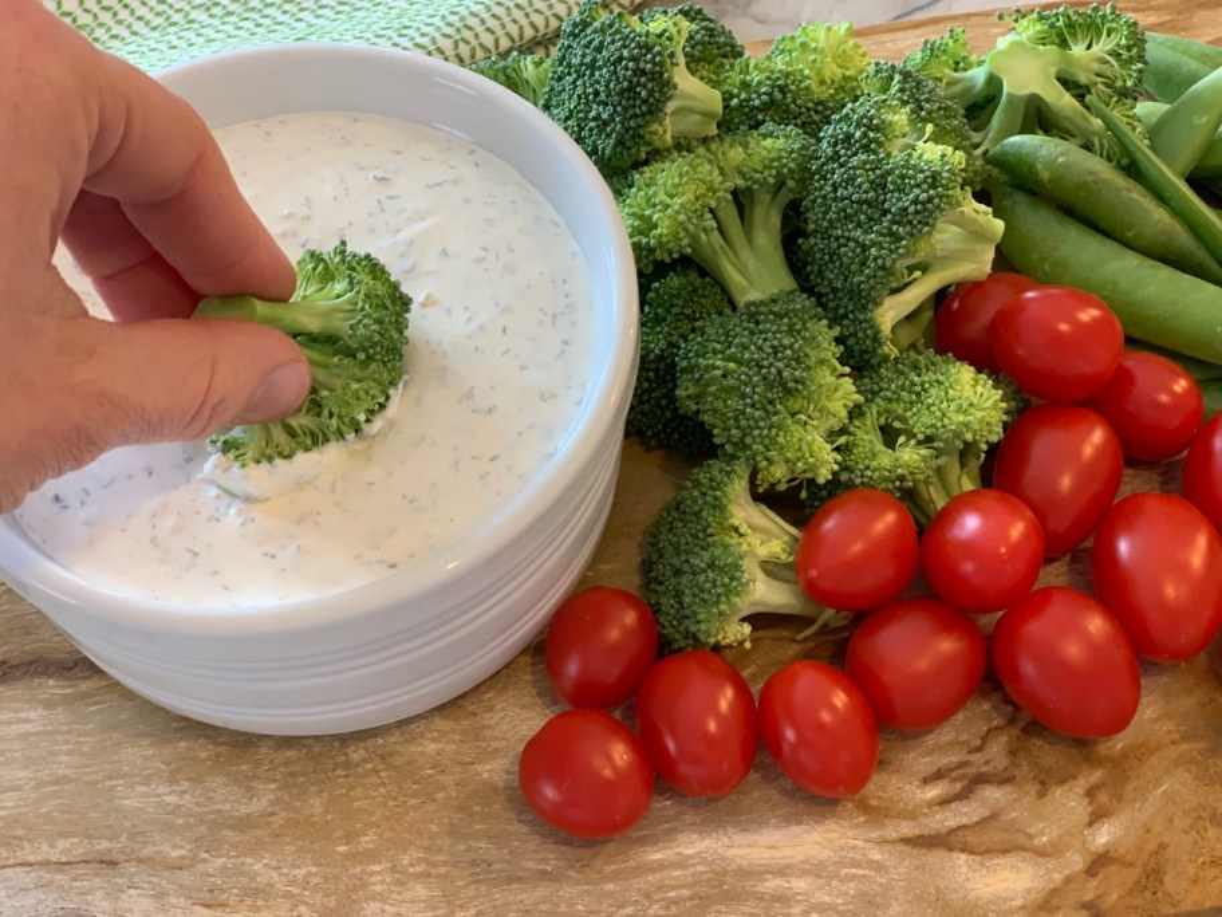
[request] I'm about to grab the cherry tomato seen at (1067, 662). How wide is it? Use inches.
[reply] Roughly 0.9 in.
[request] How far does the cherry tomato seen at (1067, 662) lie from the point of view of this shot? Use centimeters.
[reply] I'd estimate 29.2 cm.
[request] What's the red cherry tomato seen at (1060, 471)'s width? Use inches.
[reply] I'd say 1.0 in.
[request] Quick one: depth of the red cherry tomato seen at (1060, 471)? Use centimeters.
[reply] It's 31.3 cm away.
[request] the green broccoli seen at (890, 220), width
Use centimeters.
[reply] Around 3.8 cm, I'd say.
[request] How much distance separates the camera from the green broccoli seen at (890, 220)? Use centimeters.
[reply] Roughly 31.7 cm.
